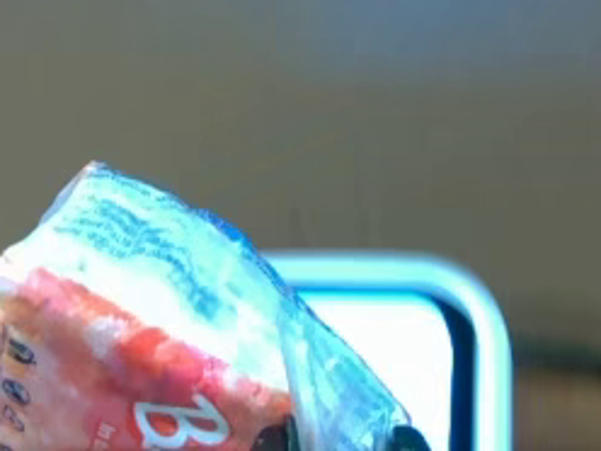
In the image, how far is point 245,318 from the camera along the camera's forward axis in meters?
0.096

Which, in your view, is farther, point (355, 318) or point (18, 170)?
point (18, 170)

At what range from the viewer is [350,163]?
25.4 centimetres

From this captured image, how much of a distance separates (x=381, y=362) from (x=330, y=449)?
10.6 centimetres

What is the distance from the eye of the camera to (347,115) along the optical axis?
242 mm

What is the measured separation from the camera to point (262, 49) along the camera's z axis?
237 millimetres

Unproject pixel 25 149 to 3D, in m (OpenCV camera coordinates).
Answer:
(-0.103, -0.029, 0.300)

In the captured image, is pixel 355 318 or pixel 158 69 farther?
pixel 158 69

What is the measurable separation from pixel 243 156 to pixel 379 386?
7.03 inches

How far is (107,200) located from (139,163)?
0.180 m

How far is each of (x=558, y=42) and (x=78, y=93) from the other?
0.161 m

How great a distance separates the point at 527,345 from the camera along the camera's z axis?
28.1 centimetres

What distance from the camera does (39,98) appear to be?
0.281 metres

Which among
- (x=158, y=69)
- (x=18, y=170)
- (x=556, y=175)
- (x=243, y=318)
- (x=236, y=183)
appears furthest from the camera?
(x=18, y=170)

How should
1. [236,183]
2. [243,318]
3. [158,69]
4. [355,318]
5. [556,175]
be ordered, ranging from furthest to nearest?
[236,183], [158,69], [556,175], [355,318], [243,318]

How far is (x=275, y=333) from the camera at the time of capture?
9.5 cm

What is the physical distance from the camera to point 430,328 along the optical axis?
0.639 feet

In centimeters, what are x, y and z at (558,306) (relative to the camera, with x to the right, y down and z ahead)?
(8.8, 2.7, 26.4)

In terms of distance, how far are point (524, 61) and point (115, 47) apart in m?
0.130

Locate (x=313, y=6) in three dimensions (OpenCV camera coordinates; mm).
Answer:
(4, -63, 222)

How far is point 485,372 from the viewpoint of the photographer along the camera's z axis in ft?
0.611

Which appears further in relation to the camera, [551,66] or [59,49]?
[59,49]

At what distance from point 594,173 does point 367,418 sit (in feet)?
0.530
